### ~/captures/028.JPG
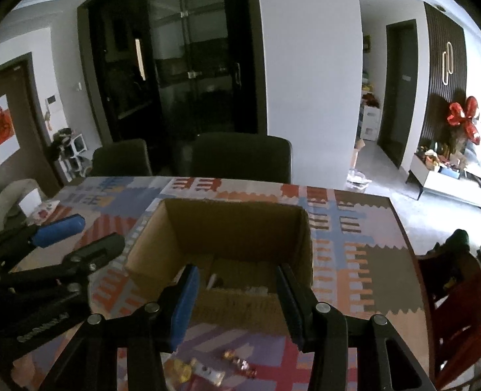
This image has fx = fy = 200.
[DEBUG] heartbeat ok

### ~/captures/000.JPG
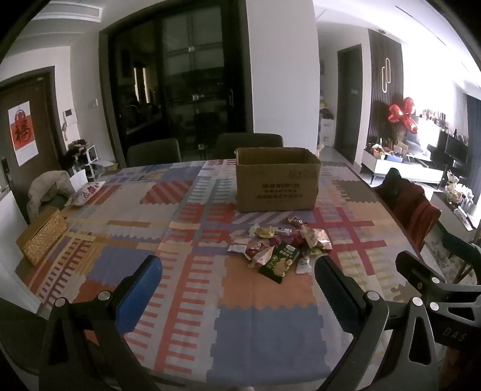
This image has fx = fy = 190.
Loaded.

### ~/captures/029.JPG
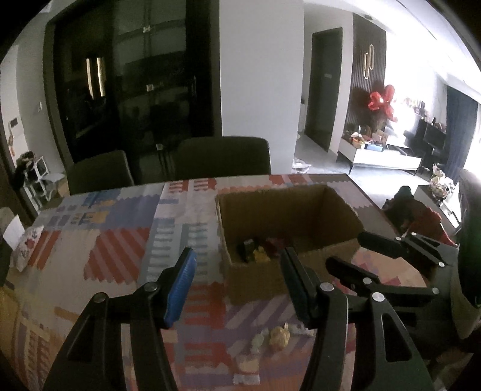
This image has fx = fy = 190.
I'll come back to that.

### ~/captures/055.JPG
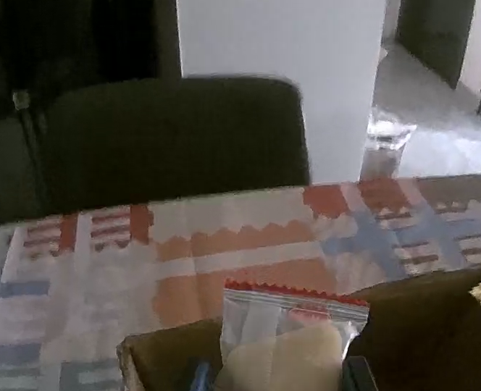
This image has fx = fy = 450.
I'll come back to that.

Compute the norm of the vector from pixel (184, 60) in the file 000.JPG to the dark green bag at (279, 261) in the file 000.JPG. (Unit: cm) About 179.5 cm apart.
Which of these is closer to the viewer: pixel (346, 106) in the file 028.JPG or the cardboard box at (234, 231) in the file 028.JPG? Pretty sure it's the cardboard box at (234, 231) in the file 028.JPG.
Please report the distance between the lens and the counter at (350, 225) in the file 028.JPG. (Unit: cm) It's about 45.2 cm away.
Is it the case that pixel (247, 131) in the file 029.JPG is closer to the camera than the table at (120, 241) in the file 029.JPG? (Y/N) N.
